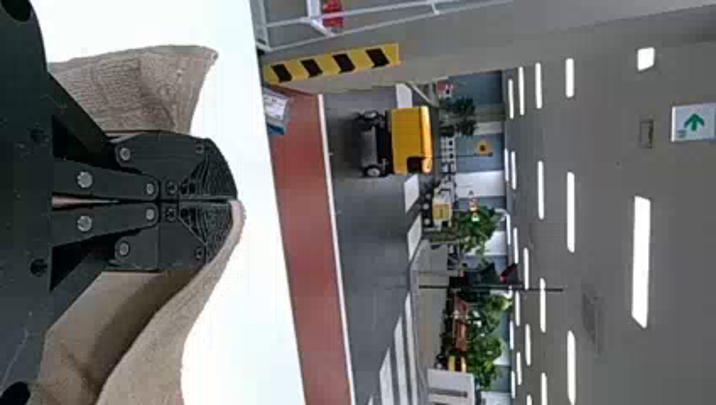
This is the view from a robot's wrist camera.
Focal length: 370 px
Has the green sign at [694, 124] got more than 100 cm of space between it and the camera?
Yes
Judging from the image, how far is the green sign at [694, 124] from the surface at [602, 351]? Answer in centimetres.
346.2
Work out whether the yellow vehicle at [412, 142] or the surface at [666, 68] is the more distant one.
yellow vehicle at [412, 142]
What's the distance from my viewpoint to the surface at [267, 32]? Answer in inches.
79.4
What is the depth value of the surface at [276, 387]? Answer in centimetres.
58.1
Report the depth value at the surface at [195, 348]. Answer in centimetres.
42.7
